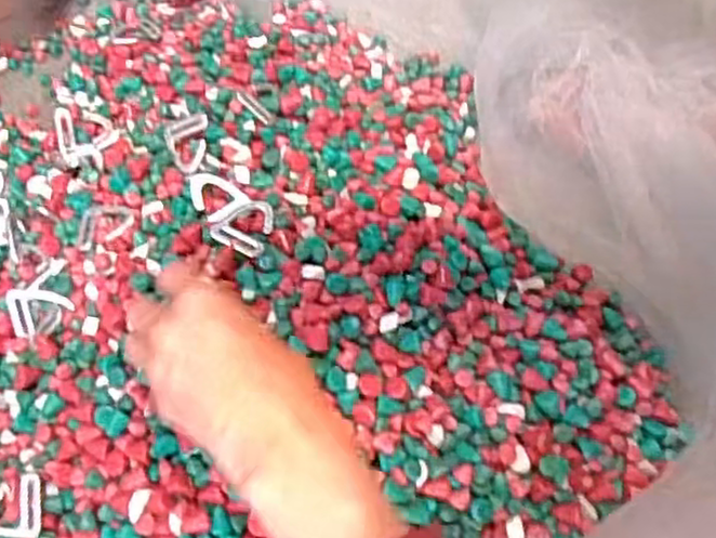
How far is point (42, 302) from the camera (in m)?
0.499
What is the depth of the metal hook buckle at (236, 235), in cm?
48.9
